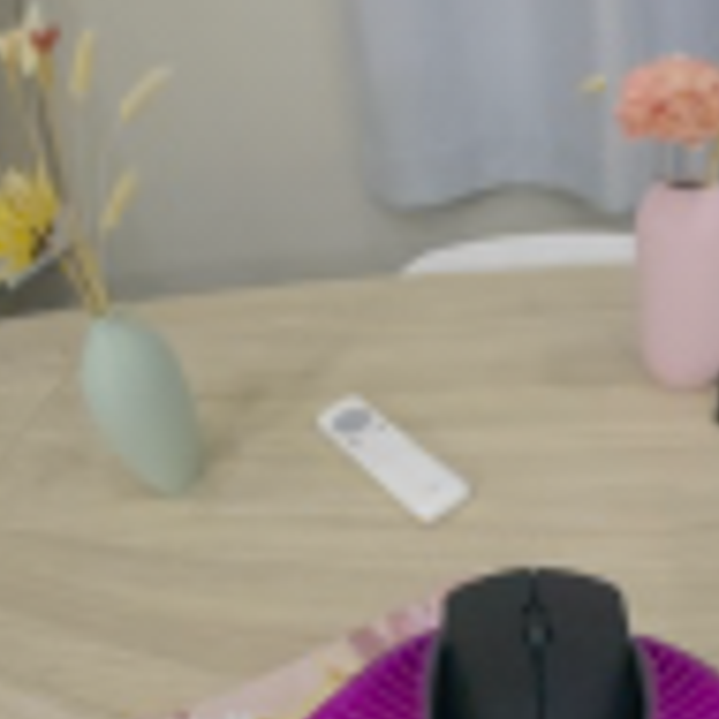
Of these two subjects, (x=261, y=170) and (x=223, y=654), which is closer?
(x=223, y=654)

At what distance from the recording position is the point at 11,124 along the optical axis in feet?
3.531

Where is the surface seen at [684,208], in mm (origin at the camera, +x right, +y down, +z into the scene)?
(191, -95, 358)

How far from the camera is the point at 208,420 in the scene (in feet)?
1.775

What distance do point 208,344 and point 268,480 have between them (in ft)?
0.790

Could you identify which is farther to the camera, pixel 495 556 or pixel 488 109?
pixel 488 109

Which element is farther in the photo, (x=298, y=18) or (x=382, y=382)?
(x=298, y=18)

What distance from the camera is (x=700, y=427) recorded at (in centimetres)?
39.2

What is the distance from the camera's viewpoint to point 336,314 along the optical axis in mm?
647

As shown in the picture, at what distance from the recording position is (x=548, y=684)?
11.2 cm

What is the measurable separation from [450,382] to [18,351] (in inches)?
23.89

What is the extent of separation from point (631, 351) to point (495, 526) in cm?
20.0

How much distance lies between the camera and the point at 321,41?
3.181 feet

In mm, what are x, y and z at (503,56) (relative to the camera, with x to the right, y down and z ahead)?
(186, -444, 883)

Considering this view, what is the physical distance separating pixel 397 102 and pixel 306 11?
0.227 meters

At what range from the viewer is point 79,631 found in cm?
37.5

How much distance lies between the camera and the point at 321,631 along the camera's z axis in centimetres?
33.8

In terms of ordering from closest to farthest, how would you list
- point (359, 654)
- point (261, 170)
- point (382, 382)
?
point (359, 654) < point (382, 382) < point (261, 170)

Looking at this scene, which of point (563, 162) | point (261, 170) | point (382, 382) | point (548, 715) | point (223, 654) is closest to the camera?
point (548, 715)

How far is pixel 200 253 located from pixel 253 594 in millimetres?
966

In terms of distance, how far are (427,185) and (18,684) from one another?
34.28 inches

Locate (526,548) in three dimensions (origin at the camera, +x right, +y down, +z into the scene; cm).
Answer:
(9.0, 10.6, 35.1)

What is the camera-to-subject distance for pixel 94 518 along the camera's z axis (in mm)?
468
